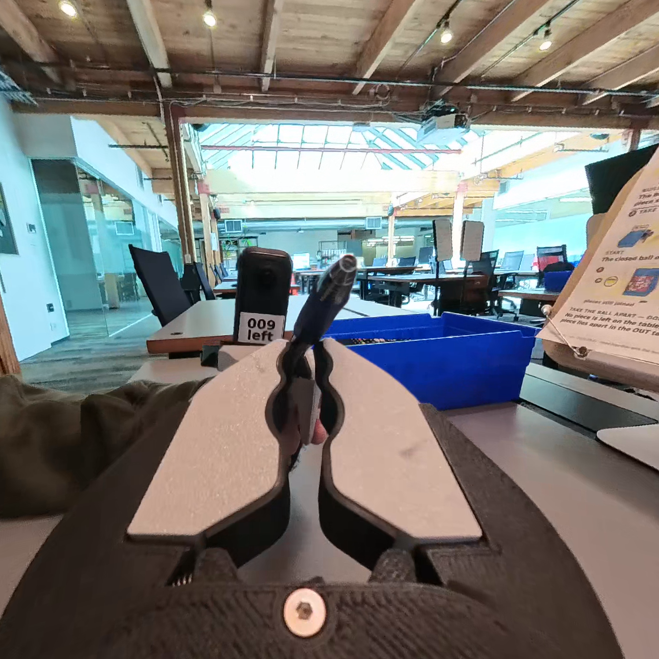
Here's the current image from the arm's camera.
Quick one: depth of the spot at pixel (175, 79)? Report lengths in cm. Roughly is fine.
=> Around 466 cm
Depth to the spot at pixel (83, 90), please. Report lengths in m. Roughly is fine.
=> Around 4.38 m
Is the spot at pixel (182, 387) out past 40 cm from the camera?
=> No
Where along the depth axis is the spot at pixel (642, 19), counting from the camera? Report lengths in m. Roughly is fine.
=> Around 4.25 m
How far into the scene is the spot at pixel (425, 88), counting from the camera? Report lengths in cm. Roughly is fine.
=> Around 546 cm
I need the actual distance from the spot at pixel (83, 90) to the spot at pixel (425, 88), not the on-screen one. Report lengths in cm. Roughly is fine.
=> Around 444 cm
